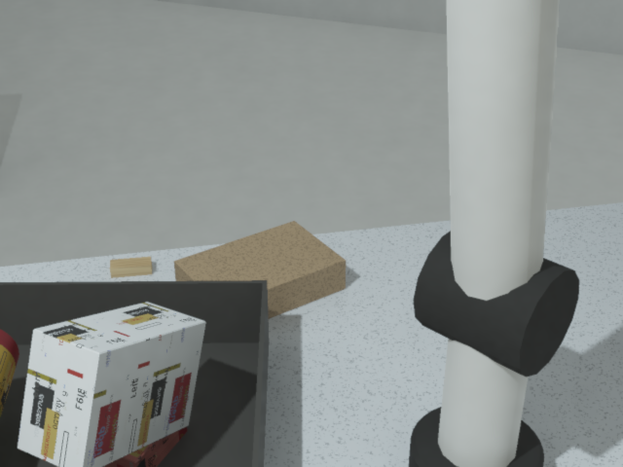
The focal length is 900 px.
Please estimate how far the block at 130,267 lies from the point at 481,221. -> 52.1 centimetres
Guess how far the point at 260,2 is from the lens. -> 413.7 centimetres
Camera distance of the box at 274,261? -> 95.6 centimetres
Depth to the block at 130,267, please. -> 99.5 centimetres
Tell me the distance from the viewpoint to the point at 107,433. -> 64.7 centimetres
